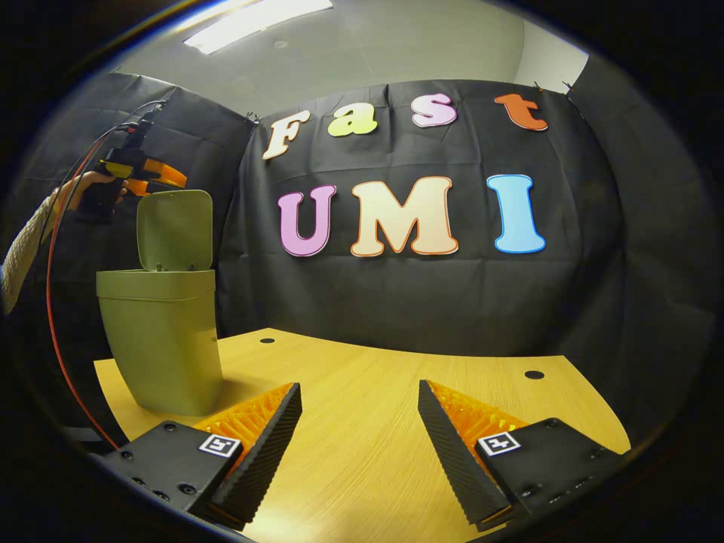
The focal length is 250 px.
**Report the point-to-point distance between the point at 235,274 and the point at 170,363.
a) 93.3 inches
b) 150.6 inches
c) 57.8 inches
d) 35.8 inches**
d

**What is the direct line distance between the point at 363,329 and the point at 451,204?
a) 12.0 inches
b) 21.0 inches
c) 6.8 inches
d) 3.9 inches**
b

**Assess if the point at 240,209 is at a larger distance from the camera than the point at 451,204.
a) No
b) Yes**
b

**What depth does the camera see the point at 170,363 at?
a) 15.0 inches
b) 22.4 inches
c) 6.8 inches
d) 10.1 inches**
d

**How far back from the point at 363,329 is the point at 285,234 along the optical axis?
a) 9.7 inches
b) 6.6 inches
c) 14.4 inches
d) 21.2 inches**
b

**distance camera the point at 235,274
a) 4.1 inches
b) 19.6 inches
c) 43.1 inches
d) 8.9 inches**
c

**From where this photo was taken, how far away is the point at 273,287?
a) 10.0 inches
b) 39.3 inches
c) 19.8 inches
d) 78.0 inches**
b

